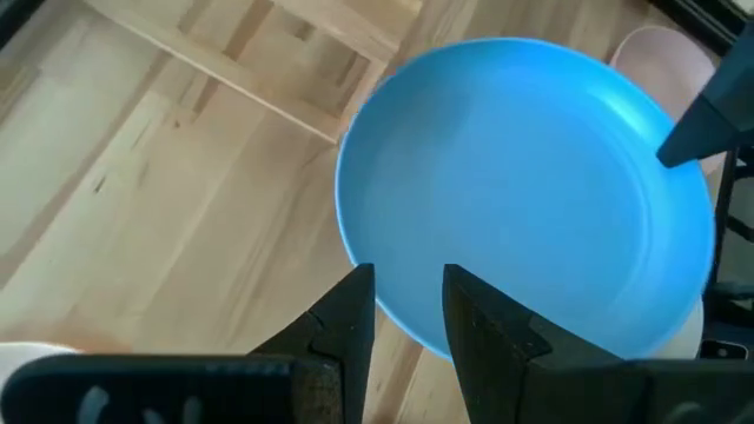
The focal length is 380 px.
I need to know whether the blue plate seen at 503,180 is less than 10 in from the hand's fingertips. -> Yes
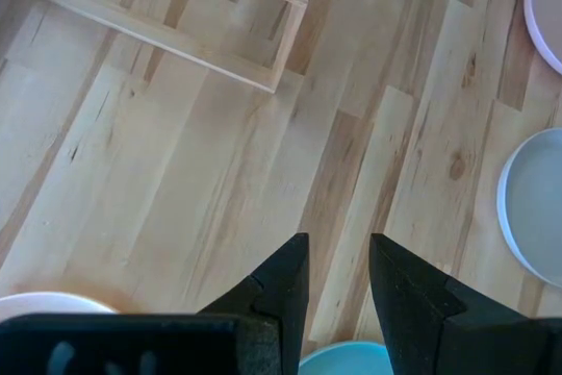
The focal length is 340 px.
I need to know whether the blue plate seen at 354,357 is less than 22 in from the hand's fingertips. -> Yes
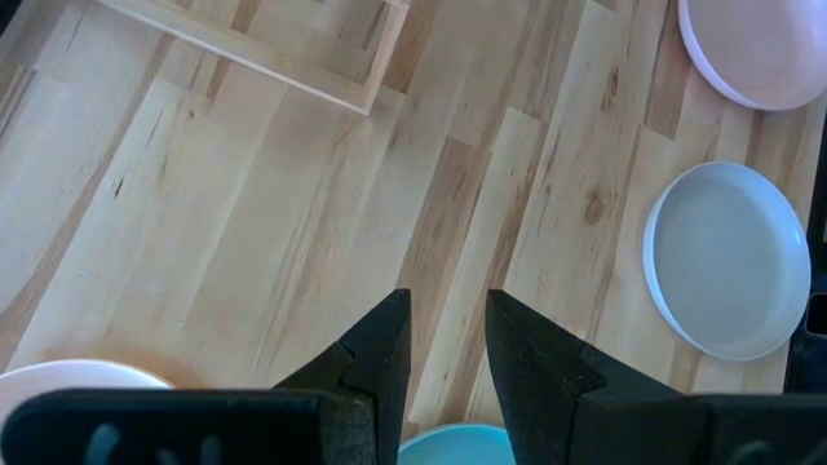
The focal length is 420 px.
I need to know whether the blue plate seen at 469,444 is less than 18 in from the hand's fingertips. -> Yes
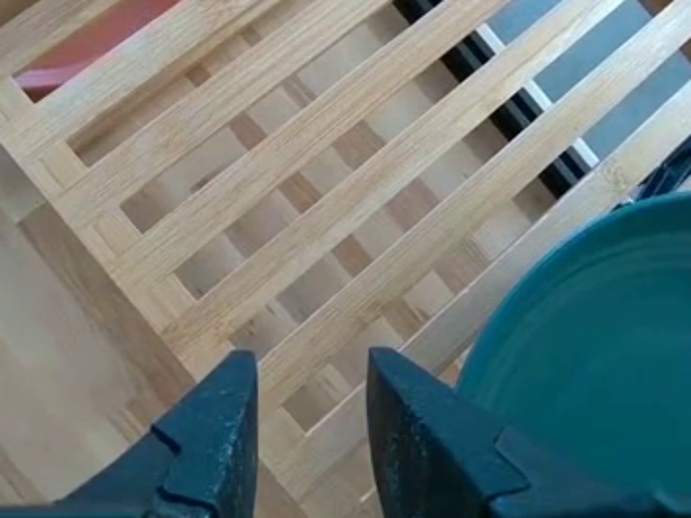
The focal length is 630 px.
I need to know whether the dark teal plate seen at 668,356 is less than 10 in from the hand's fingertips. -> Yes
